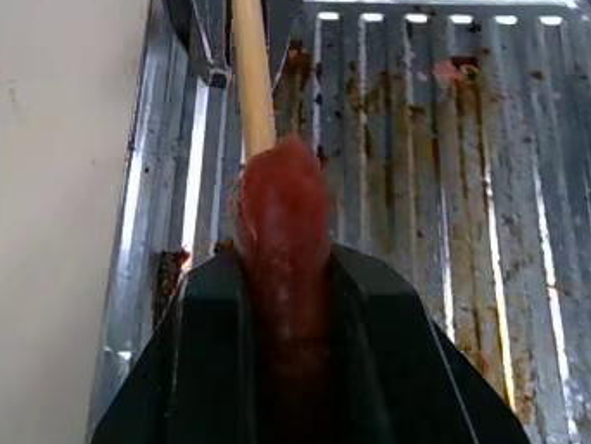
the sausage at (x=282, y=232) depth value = 0.083 m.
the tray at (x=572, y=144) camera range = 0.187 m.
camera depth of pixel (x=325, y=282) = 0.083 m.
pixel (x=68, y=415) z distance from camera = 0.155 m.
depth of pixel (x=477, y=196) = 0.180 m.
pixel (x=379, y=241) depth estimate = 0.174 m.
